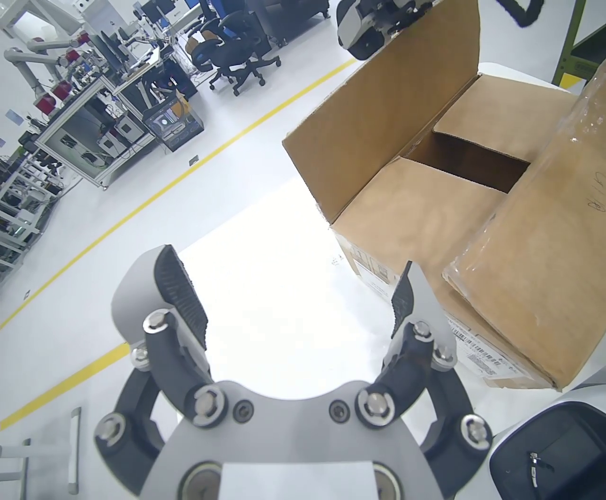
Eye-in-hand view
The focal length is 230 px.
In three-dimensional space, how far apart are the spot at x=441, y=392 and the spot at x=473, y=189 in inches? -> 8.8
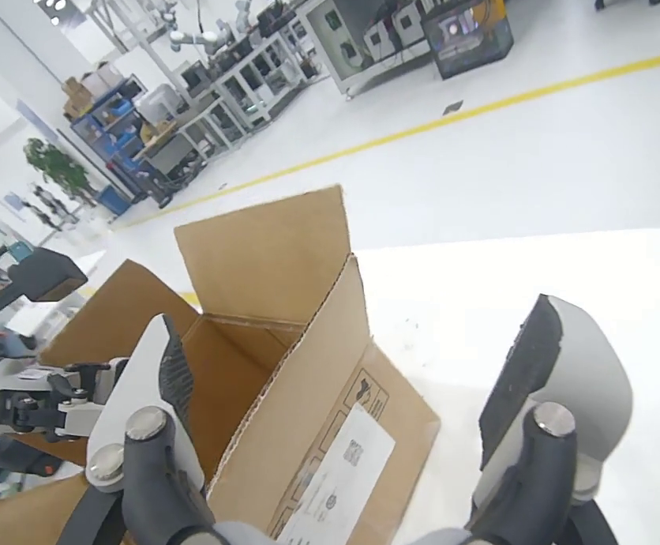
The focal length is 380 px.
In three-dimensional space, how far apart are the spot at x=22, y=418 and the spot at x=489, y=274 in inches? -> 19.5
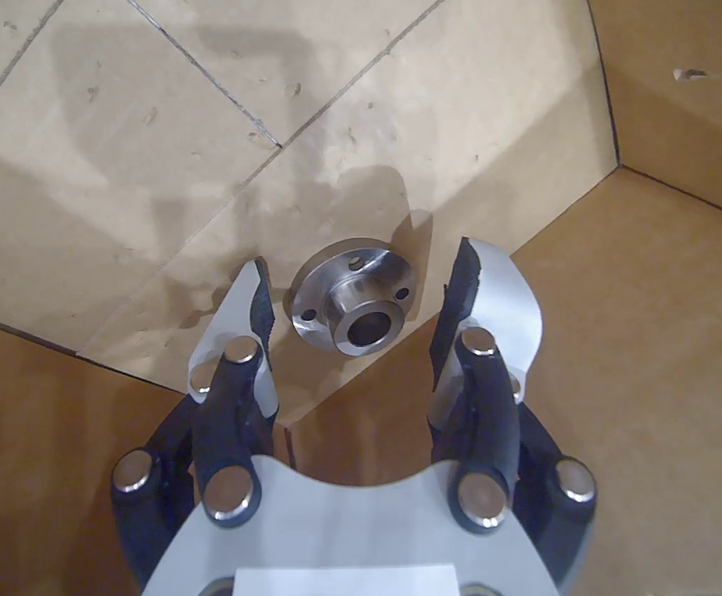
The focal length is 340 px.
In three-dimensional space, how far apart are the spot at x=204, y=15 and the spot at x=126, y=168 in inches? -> 2.2
